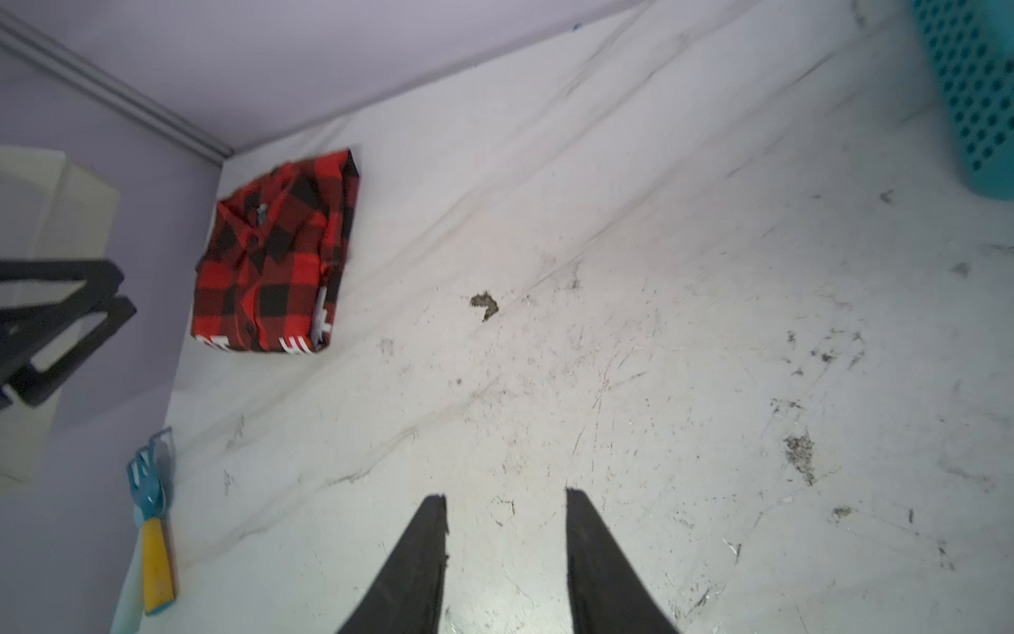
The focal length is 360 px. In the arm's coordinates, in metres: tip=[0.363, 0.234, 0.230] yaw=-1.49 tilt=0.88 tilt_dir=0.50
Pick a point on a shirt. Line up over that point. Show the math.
Shirt: at (269, 267)
Going straight down, the gripper lands at: (616, 458)
Gap right in the picture ≈ -0.371 m
Gap up in the picture ≈ 0.194 m
Picture right, in the arm's axes = (cos(yaw), sin(yaw)) = (cos(-1.49), sin(-1.49)) = (0.081, -0.997)
Picture up, in the arm's axes = (-sin(yaw), cos(yaw)) = (0.997, 0.081)
Move = gap right × picture right + gap up × picture up = -0.371 × (0.081, -0.997) + 0.194 × (0.997, 0.081) = (0.163, 0.386) m
New position = tip + move = (0.363, 0.234) + (0.163, 0.386) = (0.526, 0.620) m
Length of the move = √(0.163² + 0.386²) = 0.419 m
Lined up to begin with (within 0.02 m)? 0.419 ≥ 0.02, so no
